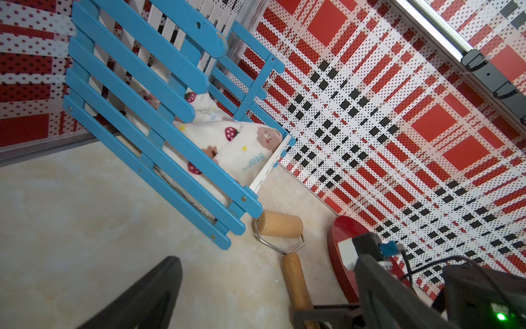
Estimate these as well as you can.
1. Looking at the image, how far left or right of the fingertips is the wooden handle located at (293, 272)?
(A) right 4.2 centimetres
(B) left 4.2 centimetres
(A) right 4.2 centimetres
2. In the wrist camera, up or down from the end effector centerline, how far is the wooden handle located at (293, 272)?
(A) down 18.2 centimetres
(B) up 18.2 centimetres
(A) down 18.2 centimetres
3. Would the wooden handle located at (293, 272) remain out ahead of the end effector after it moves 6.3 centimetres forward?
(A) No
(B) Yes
(B) Yes
